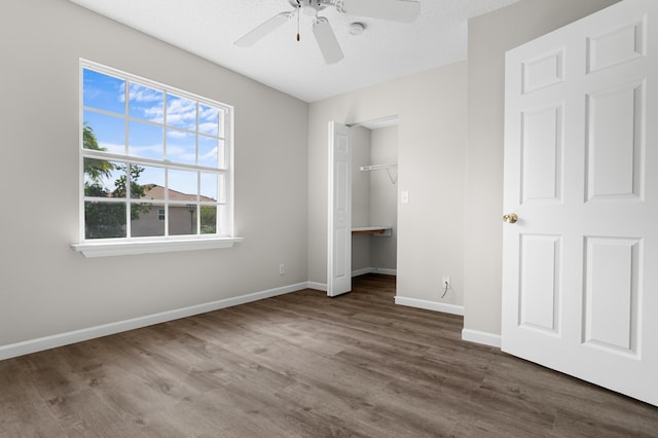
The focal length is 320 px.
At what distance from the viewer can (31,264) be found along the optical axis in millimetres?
2328

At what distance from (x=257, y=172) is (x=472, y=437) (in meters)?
3.34

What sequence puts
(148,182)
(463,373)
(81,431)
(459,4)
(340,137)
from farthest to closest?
(340,137) > (148,182) > (459,4) > (463,373) > (81,431)

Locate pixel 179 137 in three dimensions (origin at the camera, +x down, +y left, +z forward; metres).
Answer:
(-0.83, 1.52, 3.30)

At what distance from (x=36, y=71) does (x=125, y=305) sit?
1.91 m

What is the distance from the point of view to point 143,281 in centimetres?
293

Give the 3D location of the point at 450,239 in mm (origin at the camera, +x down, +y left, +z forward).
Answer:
(217, -1317, 3514)

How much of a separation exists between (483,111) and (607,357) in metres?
1.84

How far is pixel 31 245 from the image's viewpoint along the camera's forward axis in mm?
2332

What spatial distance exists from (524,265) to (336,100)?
320 cm

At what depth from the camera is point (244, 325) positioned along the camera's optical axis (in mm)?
3020

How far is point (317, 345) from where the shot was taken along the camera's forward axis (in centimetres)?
253

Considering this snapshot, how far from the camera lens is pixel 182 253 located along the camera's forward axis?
10.6 feet

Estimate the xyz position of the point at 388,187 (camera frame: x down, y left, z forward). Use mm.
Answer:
(-576, -1087, 5973)

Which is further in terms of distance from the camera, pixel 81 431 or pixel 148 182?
pixel 148 182

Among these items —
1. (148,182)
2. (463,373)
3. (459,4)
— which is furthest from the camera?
(148,182)

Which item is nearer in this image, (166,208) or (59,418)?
(59,418)

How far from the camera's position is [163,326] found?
2.95m

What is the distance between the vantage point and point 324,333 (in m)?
2.82

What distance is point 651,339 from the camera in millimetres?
1688

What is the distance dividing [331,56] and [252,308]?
2643mm

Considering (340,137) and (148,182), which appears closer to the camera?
(148,182)

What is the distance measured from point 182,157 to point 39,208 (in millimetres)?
1259
